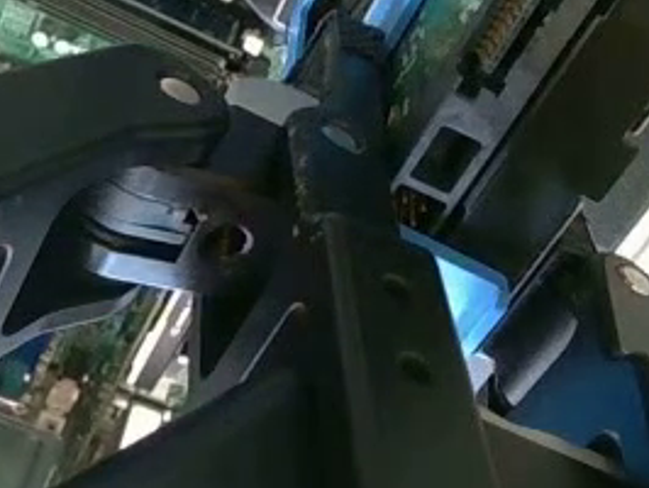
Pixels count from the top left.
Q1. Compute the norm of the vector from the point at (130, 164) to the point at (472, 184). Report lengths in mm. Answer in a sentence.
A1. My estimate is 48 millimeters.

Q2. What depth does the camera see the point at (20, 467) at in mm? Tell me briefly.
A2. Maybe 432 millimeters.

Q3. Guess how far the point at (428, 413) is from the lens. Report lengths in mm. Answer in a sentence.
A3. It's 81 millimeters away.

